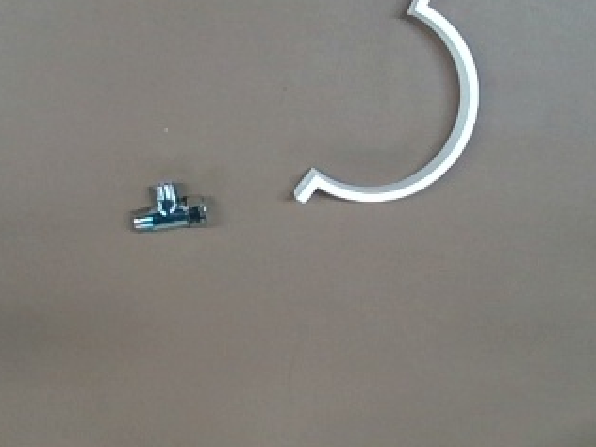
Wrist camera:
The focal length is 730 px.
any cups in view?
No, no cups.
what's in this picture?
A shiny T-shaped metal fitting and a white C-shaped strip on a plain brownish surface.
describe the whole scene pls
A plain brownish surface fills the frame, mostly empty. A shiny T-shaped metal fitting sits on the left, and a white curved strip with bent ends is at the upper right, reaching the top edge of the photo. No gripper fingers are visible.
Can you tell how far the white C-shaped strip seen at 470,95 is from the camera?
58.0 cm.
